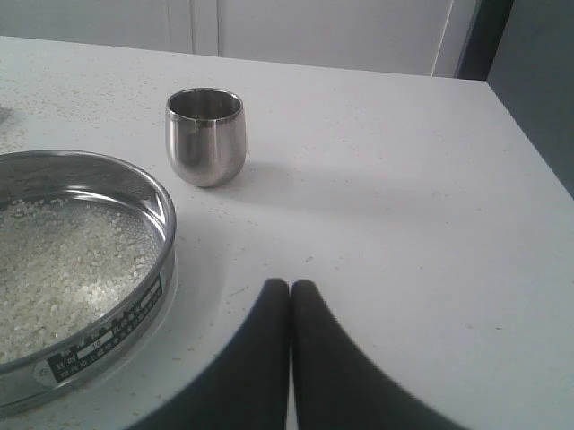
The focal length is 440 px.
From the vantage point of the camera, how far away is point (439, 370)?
27.5 centimetres

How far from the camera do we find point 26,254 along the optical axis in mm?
321

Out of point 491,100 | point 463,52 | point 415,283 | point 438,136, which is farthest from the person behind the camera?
point 463,52

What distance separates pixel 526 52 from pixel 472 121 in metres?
0.163

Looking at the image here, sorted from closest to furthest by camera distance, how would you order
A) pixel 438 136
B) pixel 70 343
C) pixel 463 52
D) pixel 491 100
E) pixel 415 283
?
1. pixel 70 343
2. pixel 415 283
3. pixel 438 136
4. pixel 491 100
5. pixel 463 52

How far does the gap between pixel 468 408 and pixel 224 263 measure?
185 mm

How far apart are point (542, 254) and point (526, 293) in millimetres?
54

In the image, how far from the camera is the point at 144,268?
31.8cm

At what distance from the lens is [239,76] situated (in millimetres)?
628

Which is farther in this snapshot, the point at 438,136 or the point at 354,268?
the point at 438,136

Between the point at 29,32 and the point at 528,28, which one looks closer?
the point at 528,28

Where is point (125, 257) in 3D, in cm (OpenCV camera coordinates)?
(-11.8, 4.4, 32.4)

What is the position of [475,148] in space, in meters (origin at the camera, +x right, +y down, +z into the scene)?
(0.216, -0.056, 0.507)

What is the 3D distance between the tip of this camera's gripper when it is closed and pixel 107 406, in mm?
178

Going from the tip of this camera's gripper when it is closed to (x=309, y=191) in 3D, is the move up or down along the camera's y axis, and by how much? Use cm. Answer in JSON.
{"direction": "up", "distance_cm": 4.0}

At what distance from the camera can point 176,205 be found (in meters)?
0.388

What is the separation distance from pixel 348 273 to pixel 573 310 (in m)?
0.162

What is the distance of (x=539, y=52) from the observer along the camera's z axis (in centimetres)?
58.3

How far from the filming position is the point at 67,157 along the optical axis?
36.1 cm

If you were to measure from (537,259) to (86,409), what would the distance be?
0.341 metres

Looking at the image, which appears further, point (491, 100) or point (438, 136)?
point (491, 100)

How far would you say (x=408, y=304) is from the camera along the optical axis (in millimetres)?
316

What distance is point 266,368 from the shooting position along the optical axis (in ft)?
0.238

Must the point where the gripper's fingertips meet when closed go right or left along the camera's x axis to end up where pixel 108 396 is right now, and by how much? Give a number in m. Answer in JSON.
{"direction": "left", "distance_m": 0.100}

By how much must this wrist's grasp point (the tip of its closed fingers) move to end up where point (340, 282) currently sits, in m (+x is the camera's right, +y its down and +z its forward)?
(0.039, 0.029, 0.208)

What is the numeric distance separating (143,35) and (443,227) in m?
0.839

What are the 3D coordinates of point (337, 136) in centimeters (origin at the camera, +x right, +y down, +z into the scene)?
(5.9, -7.0, 50.8)
